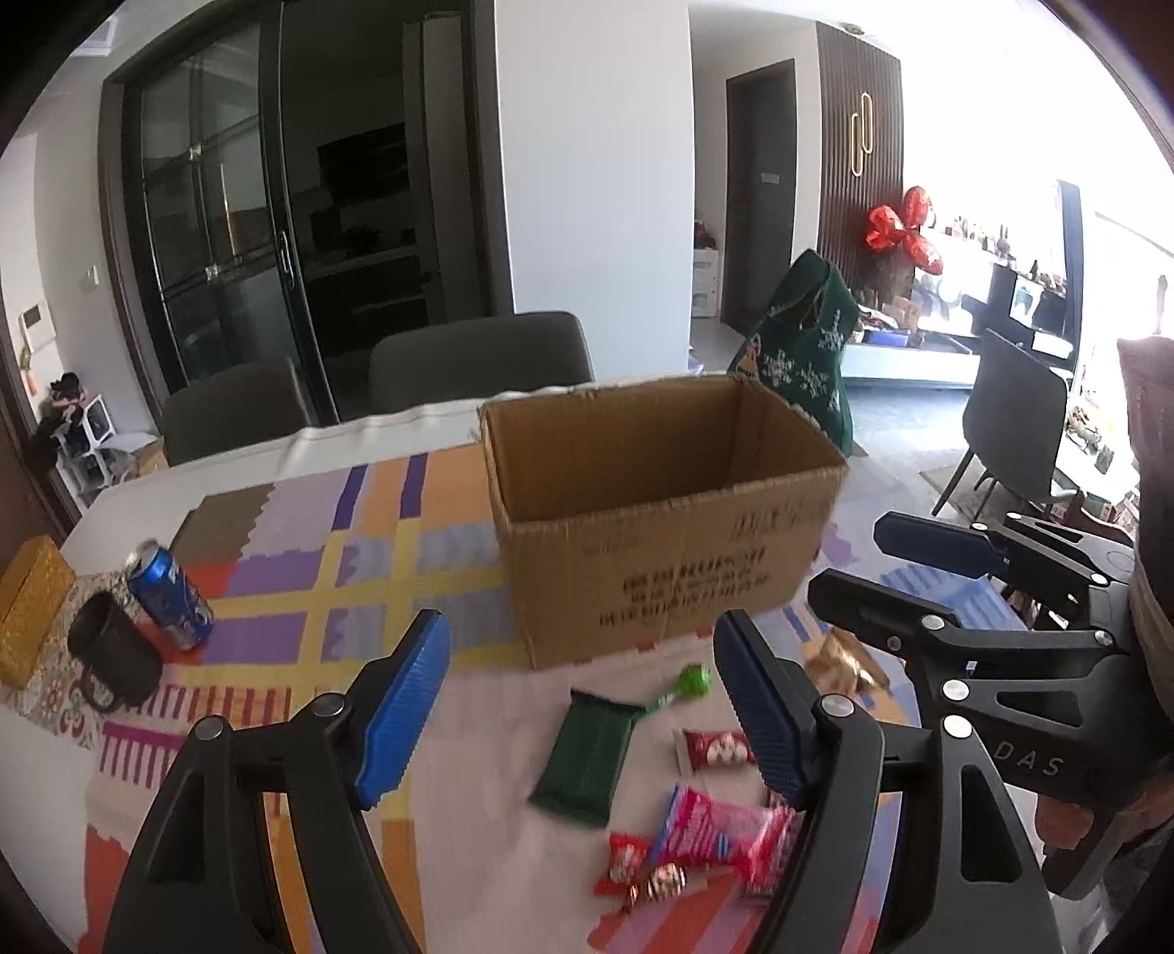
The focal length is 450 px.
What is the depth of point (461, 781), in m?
0.251
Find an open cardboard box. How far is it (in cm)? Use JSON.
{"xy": [661, 514], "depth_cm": 24.0}
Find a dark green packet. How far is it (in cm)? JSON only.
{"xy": [584, 756], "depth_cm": 25.8}
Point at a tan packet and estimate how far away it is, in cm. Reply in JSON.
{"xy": [841, 661], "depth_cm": 26.7}
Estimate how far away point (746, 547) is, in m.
0.280
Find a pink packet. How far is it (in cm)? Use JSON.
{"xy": [723, 830], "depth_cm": 19.9}
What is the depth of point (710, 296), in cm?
332.5
